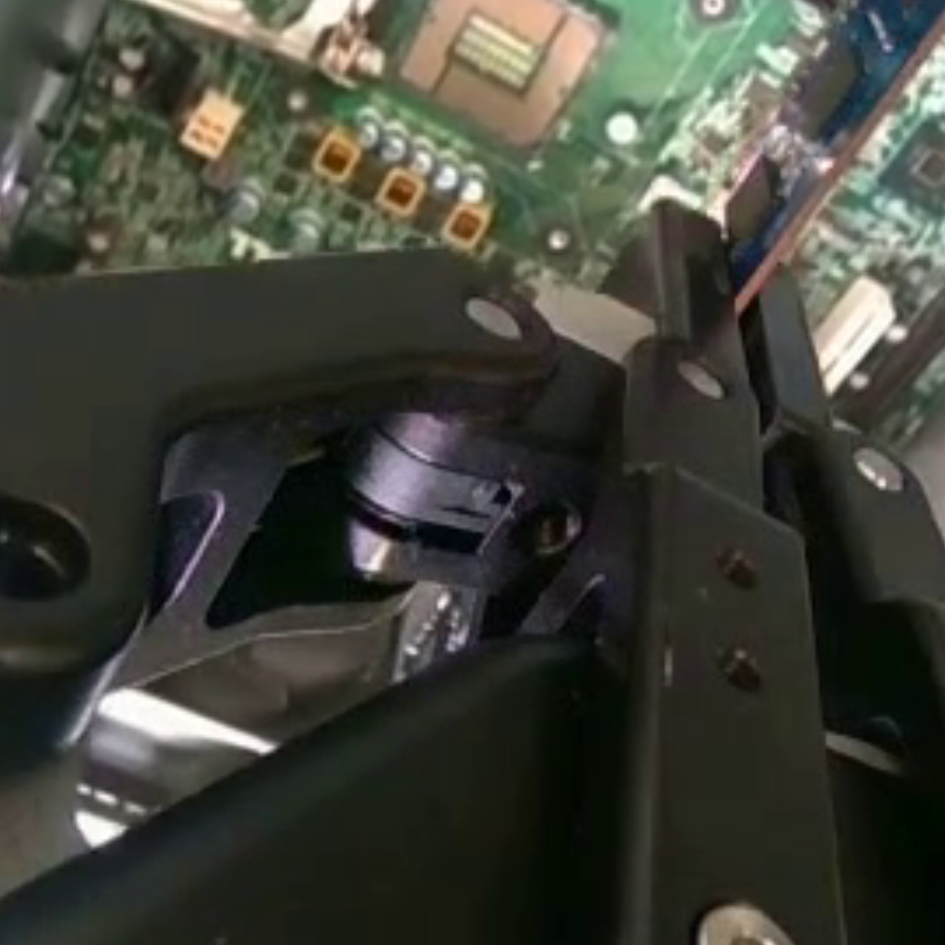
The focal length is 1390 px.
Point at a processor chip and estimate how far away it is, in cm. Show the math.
Position in the image: (498, 54)
Edge pixels: (427, 7), (572, 92)
Span in the image = sqrt((572 - 427)^2 + (92 - 7)^2) = 168 px
Real span: about 4.0 cm
Depth = focal length * real span / span in the image = 1390 * 4.0 / 168 = 33.1 cm
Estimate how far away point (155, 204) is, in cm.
36.2
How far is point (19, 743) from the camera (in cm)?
6.8
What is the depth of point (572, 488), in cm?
11.5
